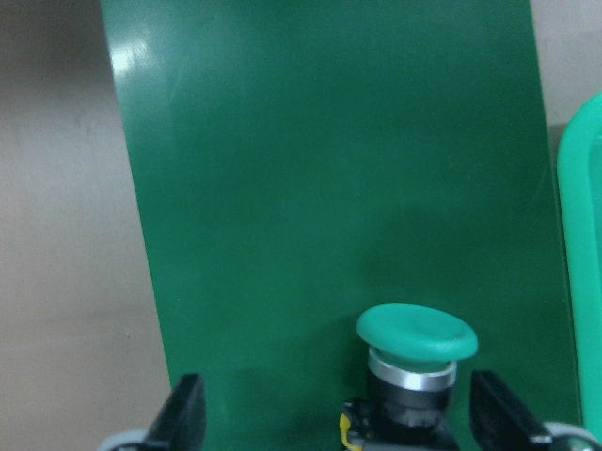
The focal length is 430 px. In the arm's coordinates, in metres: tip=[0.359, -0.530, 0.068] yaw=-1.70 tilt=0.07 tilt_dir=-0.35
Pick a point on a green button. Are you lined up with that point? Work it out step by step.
Green button: pixel (417, 337)
Going straight down, the gripper lands at: (336, 385)
Error right in the picture ≈ 0.024 m
Error up in the picture ≈ 0.024 m
Picture right, in the arm's axes = (cos(yaw), sin(yaw)) = (cos(-1.70), sin(-1.70)) = (-0.129, -0.992)
Picture up, in the arm's axes = (-sin(yaw), cos(yaw)) = (0.992, -0.129)
Move = error right × picture right + error up × picture up = 0.024 × (-0.129, -0.992) + 0.024 × (0.992, -0.129) = (0.021, -0.027) m
New position = tip + move = (0.359, -0.530) + (0.021, -0.027) = (0.380, -0.557) m
Distance to move = √(0.021² + (-0.027)²) = 0.034 m
Lined up (within 0.02 m)? 0.034 ≥ 0.02, so no
